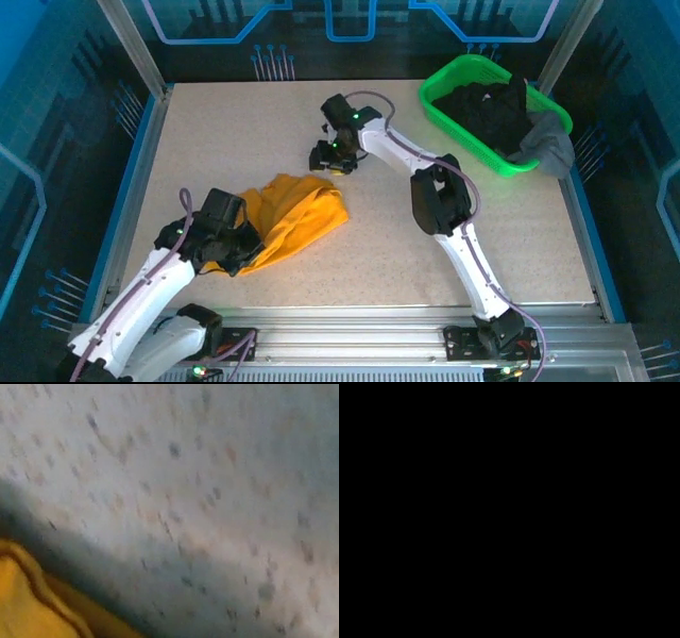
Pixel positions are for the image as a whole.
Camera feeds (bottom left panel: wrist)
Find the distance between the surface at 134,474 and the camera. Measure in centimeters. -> About 12.8 cm.
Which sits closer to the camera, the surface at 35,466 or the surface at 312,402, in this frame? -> The surface at 312,402 is closest.
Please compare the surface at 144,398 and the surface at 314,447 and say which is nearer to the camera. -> That's the surface at 314,447.
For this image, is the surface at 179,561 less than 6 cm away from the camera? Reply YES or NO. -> NO
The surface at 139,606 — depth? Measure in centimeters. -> About 14.1 cm from the camera.
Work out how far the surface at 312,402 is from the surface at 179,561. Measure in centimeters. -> Just about 5.3 cm.
